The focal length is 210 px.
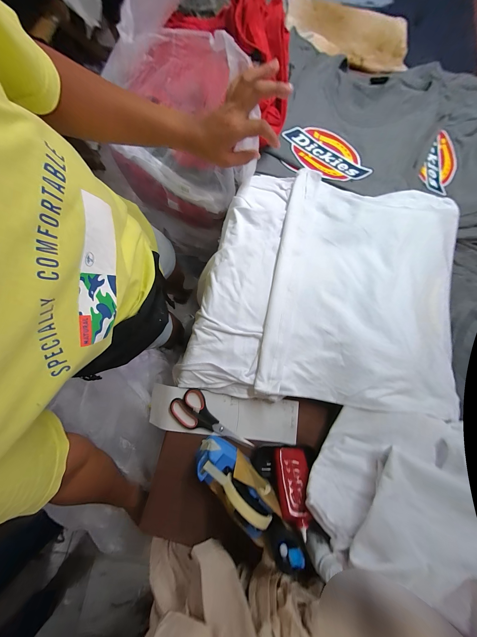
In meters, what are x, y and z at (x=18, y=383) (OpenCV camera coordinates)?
(-0.190, 0.056, 0.185)

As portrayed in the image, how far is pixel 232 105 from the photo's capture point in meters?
0.290

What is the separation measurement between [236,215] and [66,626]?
5.588ft

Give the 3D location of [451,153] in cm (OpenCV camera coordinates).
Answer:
(55.8, -43.0, 56.1)

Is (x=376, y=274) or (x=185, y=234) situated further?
(x=185, y=234)

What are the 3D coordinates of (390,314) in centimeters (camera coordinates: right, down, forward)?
(29.4, -0.8, 41.4)

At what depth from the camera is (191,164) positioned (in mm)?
518

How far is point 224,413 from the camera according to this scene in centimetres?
42.5

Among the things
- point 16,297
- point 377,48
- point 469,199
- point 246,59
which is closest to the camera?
point 16,297

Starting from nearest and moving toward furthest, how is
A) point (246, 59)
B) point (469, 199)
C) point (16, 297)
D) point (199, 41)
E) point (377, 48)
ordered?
point (16, 297) < point (246, 59) < point (199, 41) < point (469, 199) < point (377, 48)

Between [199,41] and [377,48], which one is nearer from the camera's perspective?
[199,41]

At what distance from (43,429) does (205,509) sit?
29.9 centimetres

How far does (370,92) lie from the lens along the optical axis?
55.7 centimetres

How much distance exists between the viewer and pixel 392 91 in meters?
0.544

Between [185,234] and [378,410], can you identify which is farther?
[185,234]

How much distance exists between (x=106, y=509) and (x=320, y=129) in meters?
0.995

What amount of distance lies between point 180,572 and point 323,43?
132.1cm

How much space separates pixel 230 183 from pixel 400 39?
80.6cm

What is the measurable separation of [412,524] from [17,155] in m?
0.573

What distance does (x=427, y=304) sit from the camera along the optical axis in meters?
0.431

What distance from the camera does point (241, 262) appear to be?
460 mm

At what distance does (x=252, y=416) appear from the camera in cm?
43.5

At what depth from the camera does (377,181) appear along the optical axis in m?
0.516
